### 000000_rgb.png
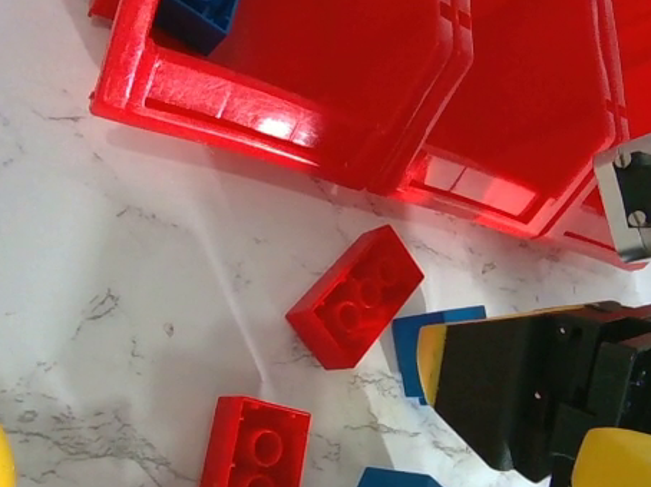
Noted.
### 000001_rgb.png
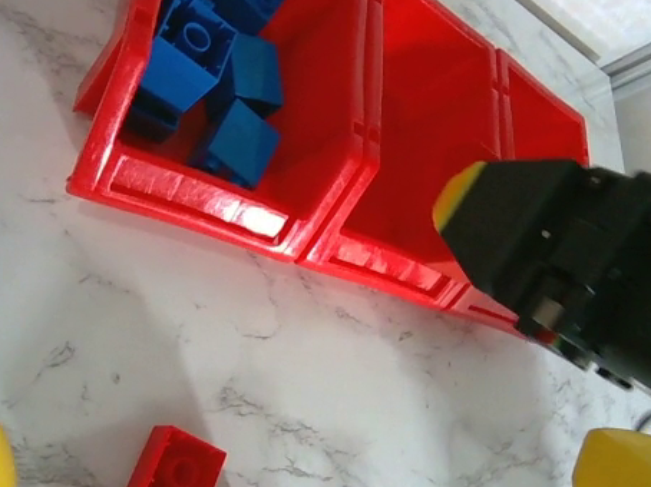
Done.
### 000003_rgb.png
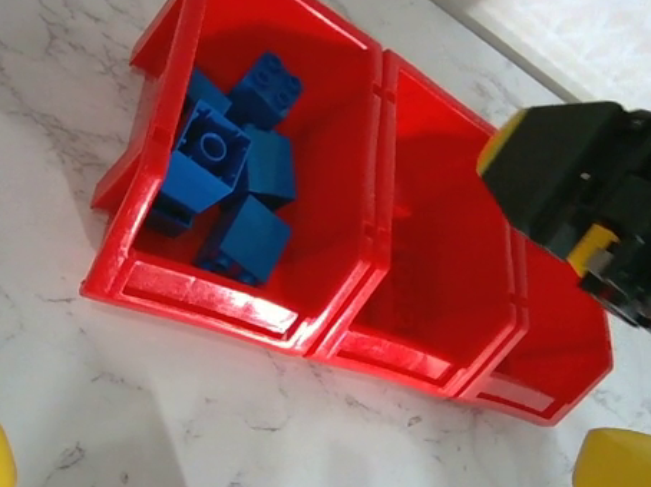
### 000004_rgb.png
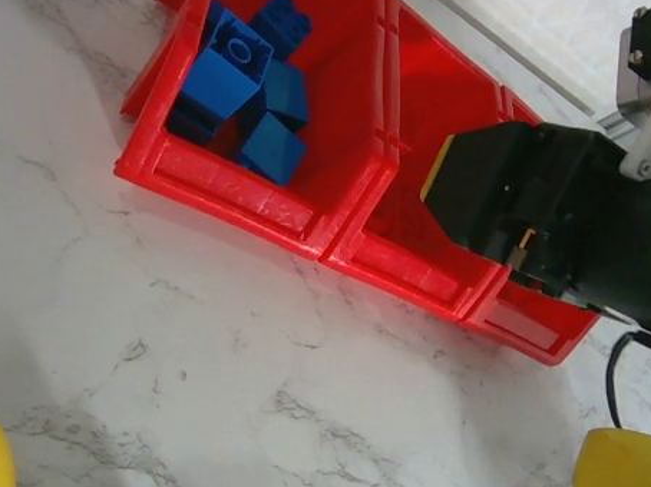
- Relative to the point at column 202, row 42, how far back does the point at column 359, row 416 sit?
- Roughly 5.9 cm
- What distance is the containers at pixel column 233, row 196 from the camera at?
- Roughly 28.5 cm
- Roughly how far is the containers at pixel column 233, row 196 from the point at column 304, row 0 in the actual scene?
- Roughly 15.7 cm
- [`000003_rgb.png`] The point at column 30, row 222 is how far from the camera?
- Roughly 25.3 cm
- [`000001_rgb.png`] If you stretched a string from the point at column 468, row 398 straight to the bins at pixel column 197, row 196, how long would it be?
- Roughly 26.1 cm
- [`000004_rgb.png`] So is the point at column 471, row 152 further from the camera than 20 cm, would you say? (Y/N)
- Y
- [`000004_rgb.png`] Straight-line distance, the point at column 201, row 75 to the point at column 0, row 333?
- Roughly 15.0 cm
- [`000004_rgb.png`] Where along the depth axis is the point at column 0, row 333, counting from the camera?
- Roughly 22.0 cm
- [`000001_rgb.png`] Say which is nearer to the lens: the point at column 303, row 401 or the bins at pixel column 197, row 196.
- The bins at pixel column 197, row 196
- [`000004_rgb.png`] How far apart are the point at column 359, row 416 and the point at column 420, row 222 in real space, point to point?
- Roughly 14.5 cm
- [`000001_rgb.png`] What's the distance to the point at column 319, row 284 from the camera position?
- Roughly 34.3 cm
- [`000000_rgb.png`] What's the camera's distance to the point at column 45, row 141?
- Roughly 19.8 cm
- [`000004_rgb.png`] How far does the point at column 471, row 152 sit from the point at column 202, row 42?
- Roughly 13.7 cm
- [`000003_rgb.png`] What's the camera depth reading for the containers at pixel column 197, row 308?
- Roughly 25.9 cm
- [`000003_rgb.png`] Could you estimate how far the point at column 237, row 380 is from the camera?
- Roughly 29.9 cm
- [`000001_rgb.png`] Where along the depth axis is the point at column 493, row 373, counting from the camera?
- Roughly 43.9 cm
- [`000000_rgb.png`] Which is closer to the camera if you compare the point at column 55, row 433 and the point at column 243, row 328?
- The point at column 55, row 433
